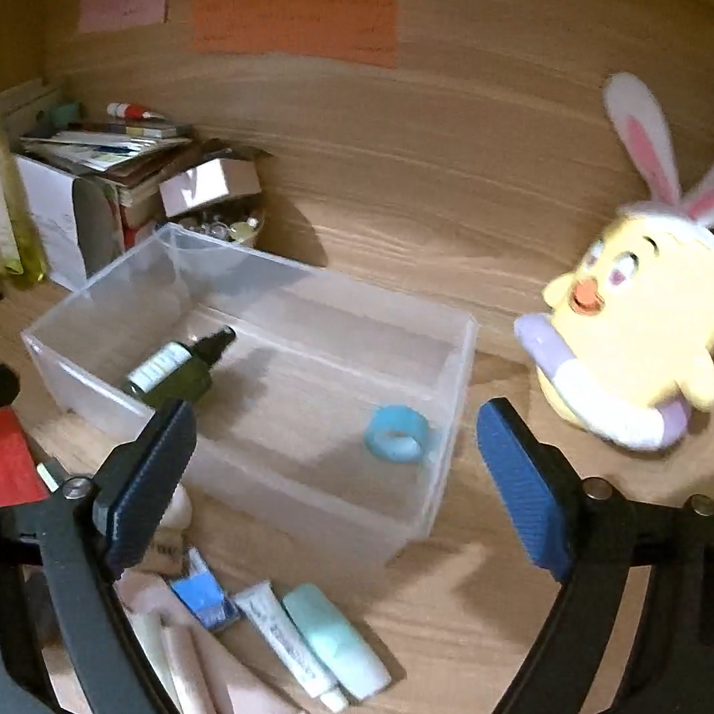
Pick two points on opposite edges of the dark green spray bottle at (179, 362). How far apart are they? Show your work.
Physical size ≈ 4.2 cm
Edges: (173, 341), (190, 402)
Size in the image = √((190 - 173)² + (402 - 341)²) = 63 px
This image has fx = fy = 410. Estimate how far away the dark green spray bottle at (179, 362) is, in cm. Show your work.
Depth = focal length × physical size / size in the image = 410 × 4.2 / 63 = 27.3 cm
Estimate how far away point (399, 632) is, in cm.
16.5
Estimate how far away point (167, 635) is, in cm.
13.8
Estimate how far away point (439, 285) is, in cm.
40.3
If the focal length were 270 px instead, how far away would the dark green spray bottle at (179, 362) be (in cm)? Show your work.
Depth = focal length × physical size / size in the image = 270 × 4.2 / 63 = 18.0 cm
